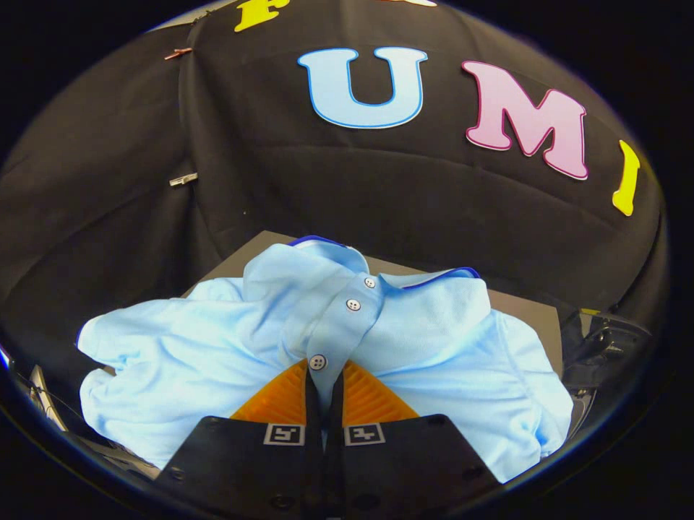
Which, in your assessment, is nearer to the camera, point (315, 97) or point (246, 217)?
point (315, 97)

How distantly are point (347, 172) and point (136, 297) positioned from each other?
96.4 cm

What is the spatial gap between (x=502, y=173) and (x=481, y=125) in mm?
150

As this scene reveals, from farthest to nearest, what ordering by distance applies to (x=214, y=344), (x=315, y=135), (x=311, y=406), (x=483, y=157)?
(x=315, y=135) → (x=483, y=157) → (x=214, y=344) → (x=311, y=406)

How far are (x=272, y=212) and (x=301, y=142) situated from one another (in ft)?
1.045

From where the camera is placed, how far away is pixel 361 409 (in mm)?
85

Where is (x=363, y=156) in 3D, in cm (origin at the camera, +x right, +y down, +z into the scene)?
(5.0, -31.9, 57.9)

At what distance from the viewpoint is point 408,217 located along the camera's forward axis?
0.655m

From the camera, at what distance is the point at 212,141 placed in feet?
2.107

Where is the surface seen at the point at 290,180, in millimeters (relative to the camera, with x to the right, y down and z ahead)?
(-173, -290, 700)

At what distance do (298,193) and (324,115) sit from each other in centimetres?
29.8

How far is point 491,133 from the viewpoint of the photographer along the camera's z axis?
41.2 cm

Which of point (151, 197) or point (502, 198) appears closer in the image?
point (502, 198)

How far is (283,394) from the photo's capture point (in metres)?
0.095

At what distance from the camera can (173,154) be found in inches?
23.93

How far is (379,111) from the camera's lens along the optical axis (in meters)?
0.479

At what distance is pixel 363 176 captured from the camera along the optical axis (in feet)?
2.030
